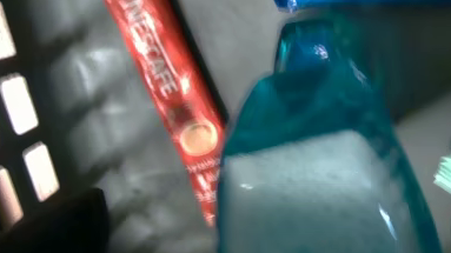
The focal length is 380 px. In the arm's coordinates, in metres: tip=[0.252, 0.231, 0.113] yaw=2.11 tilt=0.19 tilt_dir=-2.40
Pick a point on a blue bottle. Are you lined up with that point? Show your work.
Blue bottle: at (325, 222)
Going straight down, the gripper lands at: (286, 92)
Offset right in the picture ≈ 0.009 m
Offset up in the picture ≈ 0.021 m (as if seen from straight overhead; perspective puts the point's pixel below the landing spot)
Picture right, in the arm's axes = (cos(yaw), sin(yaw)) = (cos(2.11), sin(2.11)) = (-0.513, 0.858)
Picture up, in the arm's axes = (-sin(yaw), cos(yaw)) = (-0.858, -0.513)
Move = offset right × picture right + offset up × picture up = 0.009 × (-0.513, 0.858) + 0.021 × (-0.858, -0.513) = (-0.023, -0.003) m
Target = tip + move = (0.252, 0.231) + (-0.023, -0.003) = (0.229, 0.228) m
Distance to move = √((-0.023)² + (-0.003)²) = 0.023 m
Lined up (within 0.02 m)? 0.023 ≥ 0.02, so no
